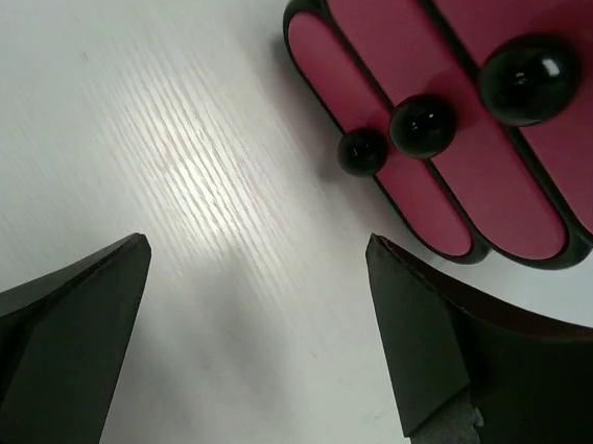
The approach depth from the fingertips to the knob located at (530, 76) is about 1.0 inches.
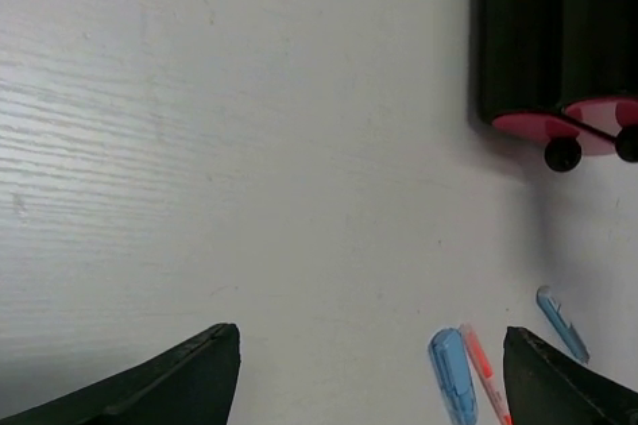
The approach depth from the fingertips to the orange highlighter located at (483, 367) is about 5.2 inches.
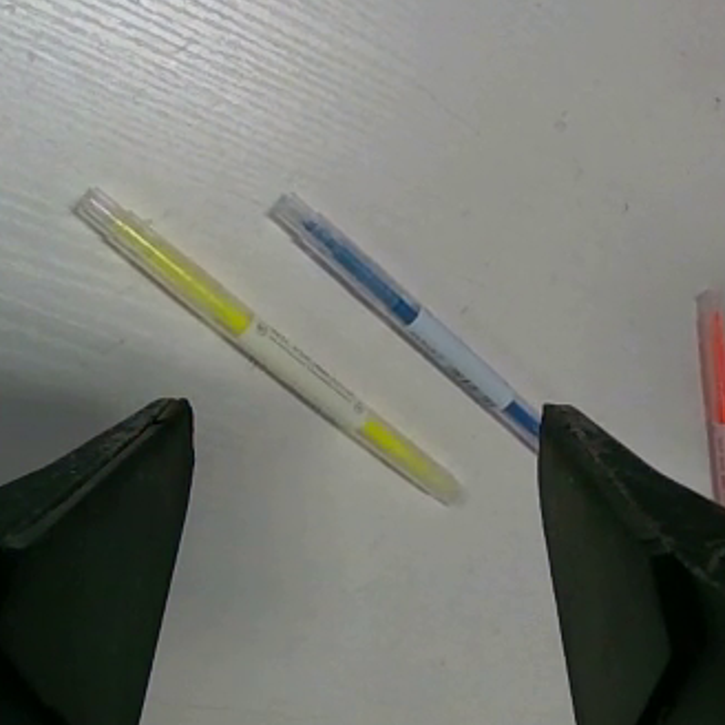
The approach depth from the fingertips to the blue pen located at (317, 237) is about 3.8 inches.
